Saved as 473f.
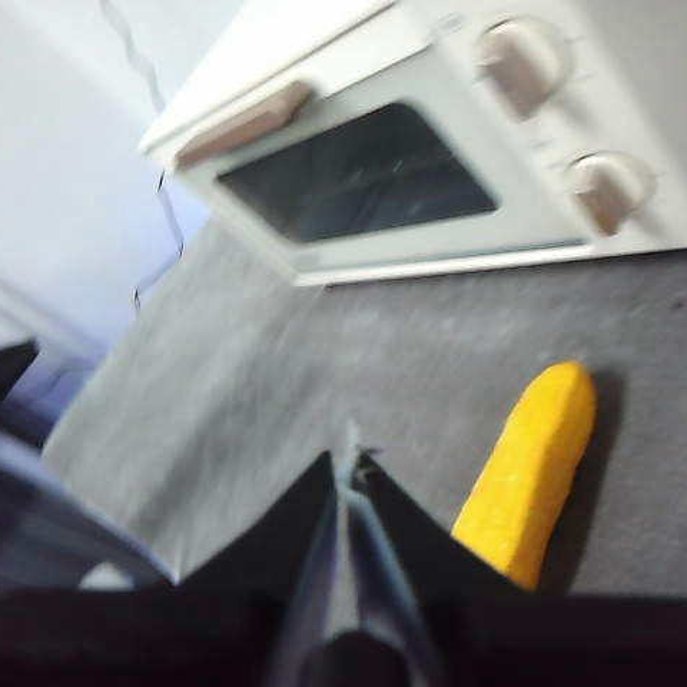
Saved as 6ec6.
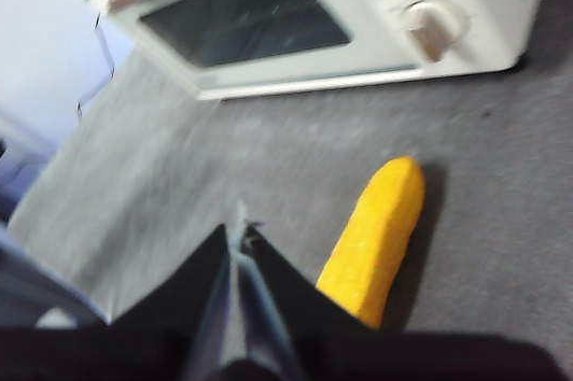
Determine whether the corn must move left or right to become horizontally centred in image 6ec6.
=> left
